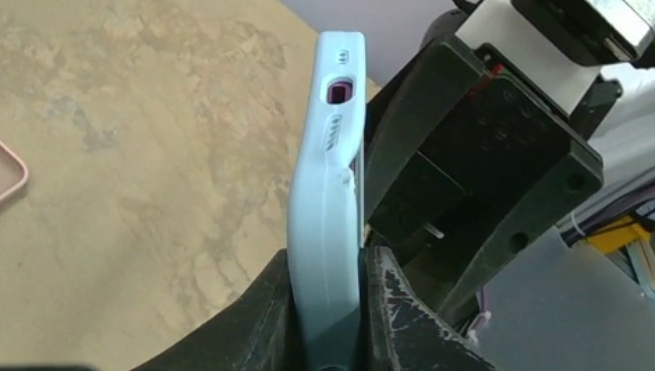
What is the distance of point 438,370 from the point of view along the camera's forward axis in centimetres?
3.4

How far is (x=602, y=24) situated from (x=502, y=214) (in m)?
0.080

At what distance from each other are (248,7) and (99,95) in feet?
0.835

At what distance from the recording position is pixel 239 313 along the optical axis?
0.101 meters

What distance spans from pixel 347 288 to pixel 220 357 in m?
0.030

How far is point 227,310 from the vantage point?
0.335 feet

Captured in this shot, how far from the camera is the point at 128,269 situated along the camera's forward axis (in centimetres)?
43.2

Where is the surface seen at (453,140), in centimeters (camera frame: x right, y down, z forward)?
(5.0, -1.8, 23.5)

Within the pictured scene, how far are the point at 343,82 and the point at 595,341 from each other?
29.79 inches

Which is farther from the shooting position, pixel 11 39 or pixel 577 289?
pixel 577 289

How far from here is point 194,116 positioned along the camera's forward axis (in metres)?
0.548

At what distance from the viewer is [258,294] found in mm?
109

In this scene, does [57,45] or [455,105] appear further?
[57,45]

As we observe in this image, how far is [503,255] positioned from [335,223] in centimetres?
15.2

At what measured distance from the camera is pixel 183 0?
62.6 cm

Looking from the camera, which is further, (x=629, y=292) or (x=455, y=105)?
(x=629, y=292)

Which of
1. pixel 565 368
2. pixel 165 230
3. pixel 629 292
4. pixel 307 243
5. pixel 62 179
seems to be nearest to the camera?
pixel 307 243

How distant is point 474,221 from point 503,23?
79 mm

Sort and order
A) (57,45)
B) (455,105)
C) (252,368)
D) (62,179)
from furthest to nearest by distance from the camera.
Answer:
1. (57,45)
2. (62,179)
3. (455,105)
4. (252,368)

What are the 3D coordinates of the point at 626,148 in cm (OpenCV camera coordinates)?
(24.3, -3.0, 46.7)

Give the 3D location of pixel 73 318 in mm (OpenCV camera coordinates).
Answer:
(-159, 83, 390)

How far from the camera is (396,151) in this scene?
22.6 centimetres

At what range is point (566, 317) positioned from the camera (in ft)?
2.464
